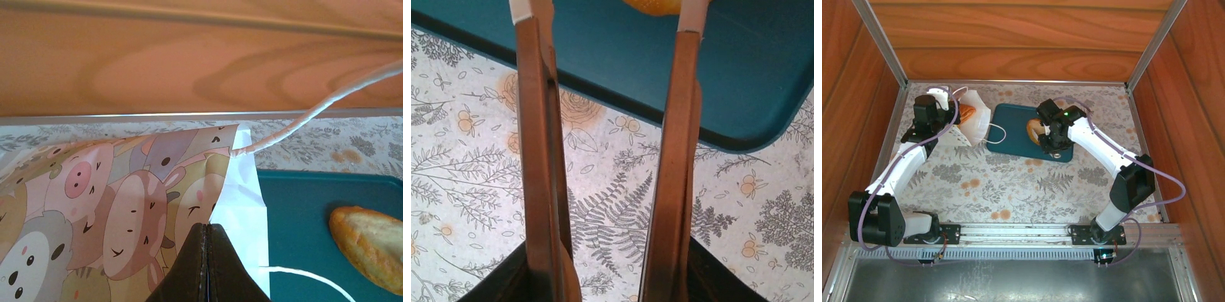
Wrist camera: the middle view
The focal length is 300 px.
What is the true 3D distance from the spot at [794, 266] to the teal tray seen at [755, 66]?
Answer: 17.8 cm
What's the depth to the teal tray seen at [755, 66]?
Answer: 20.8 cm
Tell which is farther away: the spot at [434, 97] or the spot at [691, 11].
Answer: the spot at [434, 97]
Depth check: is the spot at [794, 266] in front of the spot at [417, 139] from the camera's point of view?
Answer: no
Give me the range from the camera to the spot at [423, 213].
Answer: 24.7 cm
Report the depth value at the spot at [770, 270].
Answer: 26.4 cm
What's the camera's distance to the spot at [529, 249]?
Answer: 7.7 cm
